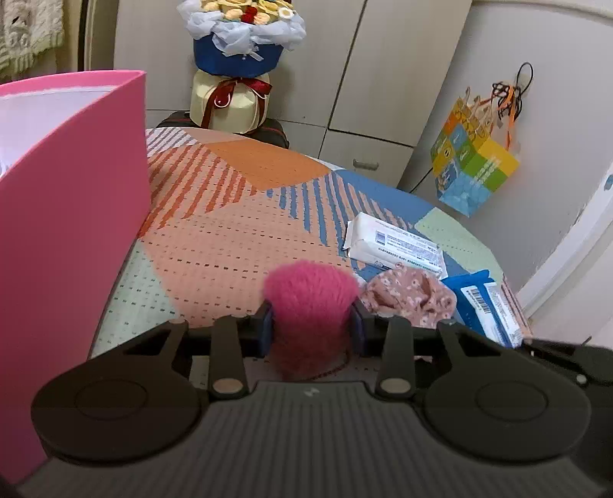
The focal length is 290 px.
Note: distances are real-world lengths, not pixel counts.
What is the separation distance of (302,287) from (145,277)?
11.0 centimetres

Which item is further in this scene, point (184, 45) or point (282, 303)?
point (184, 45)

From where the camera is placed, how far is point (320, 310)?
0.124m

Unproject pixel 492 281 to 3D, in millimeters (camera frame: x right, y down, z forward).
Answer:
(172, 43, 227)

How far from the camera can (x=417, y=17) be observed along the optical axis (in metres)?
0.628

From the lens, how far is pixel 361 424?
0.049 m

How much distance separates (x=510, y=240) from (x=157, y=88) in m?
1.019

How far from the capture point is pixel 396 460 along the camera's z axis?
0.038m

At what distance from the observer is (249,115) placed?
1.986ft

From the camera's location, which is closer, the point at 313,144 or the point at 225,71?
the point at 225,71

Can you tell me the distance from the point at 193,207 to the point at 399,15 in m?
0.825

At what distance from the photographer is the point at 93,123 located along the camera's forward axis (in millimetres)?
97

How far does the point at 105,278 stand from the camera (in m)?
0.136

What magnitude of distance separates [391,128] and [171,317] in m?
0.927

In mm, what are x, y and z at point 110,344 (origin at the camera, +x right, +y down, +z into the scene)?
(-113, 62, 124)

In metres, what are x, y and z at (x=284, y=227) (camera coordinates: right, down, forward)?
(-0.021, -0.007, 0.236)

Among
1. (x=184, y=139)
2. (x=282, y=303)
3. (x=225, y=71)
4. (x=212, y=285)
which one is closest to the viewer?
(x=282, y=303)

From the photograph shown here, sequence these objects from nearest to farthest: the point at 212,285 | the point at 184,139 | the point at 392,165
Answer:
the point at 212,285
the point at 184,139
the point at 392,165

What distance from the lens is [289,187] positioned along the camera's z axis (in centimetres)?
28.8

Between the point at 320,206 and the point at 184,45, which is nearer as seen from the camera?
the point at 320,206

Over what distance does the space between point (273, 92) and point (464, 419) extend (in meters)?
0.866

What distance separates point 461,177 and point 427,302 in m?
0.512

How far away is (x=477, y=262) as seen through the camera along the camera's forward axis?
287 mm
